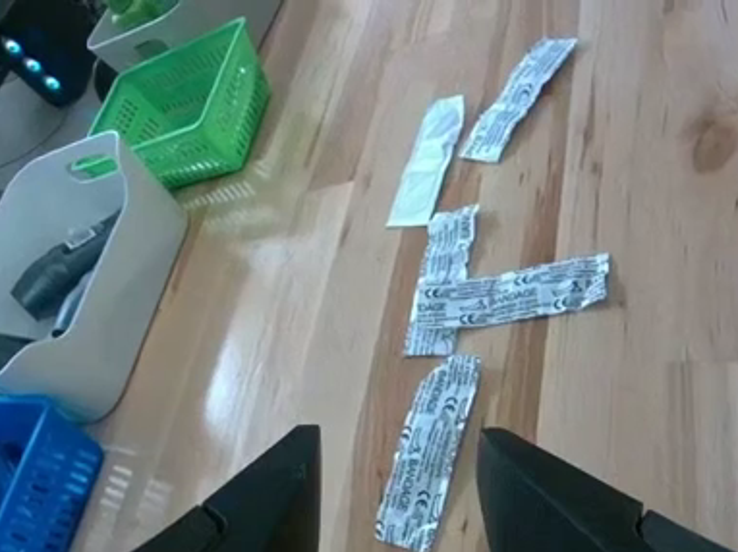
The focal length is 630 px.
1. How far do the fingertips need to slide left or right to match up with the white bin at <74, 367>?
left by 0.175 metres
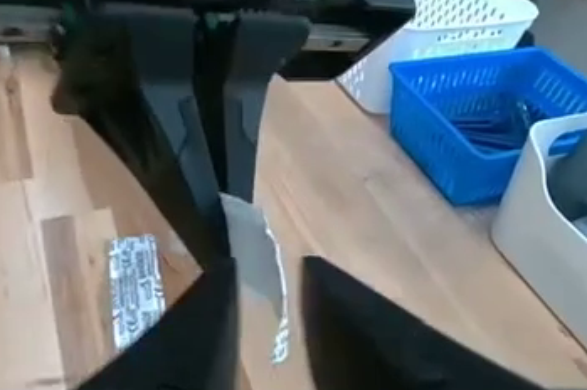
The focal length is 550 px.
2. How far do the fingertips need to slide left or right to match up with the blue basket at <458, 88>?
right by 0.179 metres
